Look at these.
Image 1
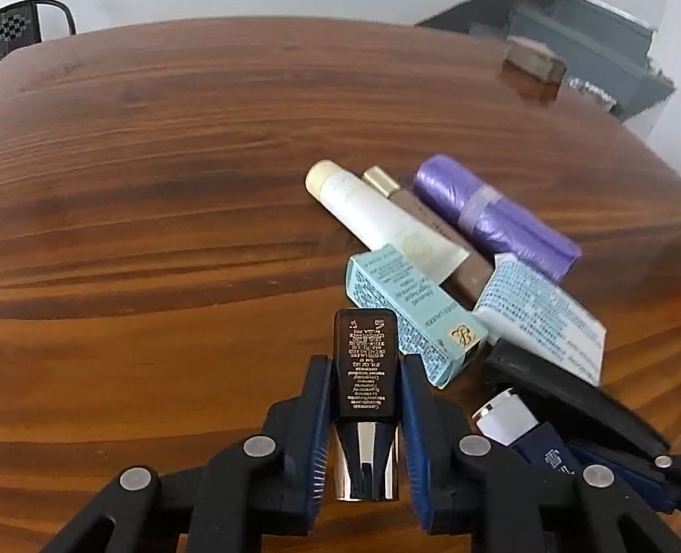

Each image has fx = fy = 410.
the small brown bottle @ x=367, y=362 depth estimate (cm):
11.5
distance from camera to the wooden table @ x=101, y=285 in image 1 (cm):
18.1
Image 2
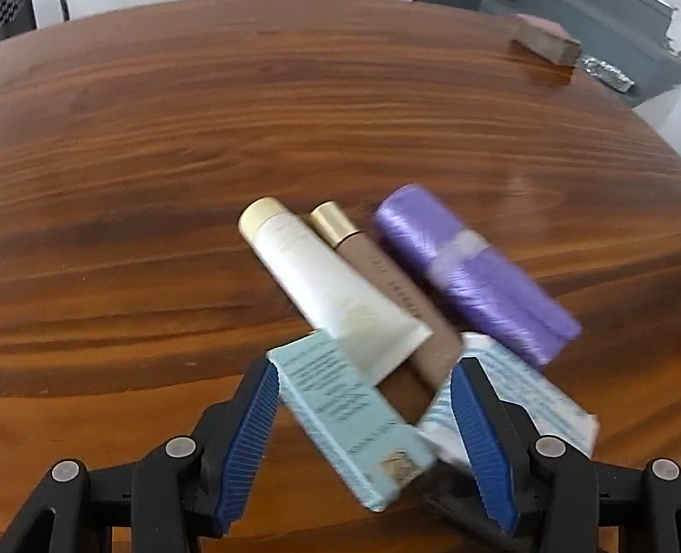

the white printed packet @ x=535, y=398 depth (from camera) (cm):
14.0
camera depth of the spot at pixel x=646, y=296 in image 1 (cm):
22.5
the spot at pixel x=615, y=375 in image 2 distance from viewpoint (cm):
17.4
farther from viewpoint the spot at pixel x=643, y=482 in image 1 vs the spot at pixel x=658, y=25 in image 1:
spot at pixel x=658, y=25 in image 1
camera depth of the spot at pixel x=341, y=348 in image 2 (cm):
15.9
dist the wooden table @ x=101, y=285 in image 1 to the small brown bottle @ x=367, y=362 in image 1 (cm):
14.4
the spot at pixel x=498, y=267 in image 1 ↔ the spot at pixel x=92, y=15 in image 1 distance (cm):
197.7
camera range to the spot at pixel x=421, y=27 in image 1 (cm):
65.3
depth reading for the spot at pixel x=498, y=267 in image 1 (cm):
19.2
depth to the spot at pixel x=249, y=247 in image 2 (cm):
20.2
